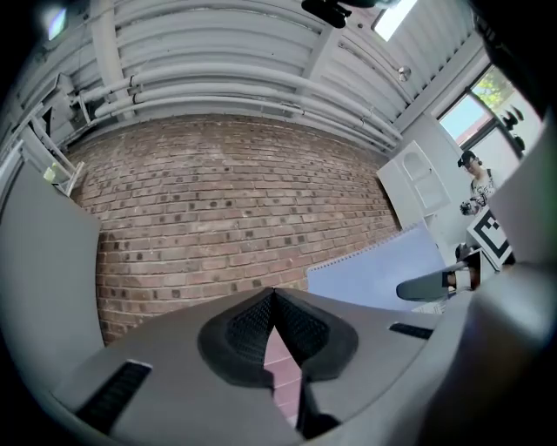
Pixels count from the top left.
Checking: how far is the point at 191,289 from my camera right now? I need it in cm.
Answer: 46.7 centimetres
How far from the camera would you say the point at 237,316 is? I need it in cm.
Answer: 6.3 centimetres
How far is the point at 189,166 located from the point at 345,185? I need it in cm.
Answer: 115.7 centimetres
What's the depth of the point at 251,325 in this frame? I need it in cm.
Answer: 7.2 centimetres
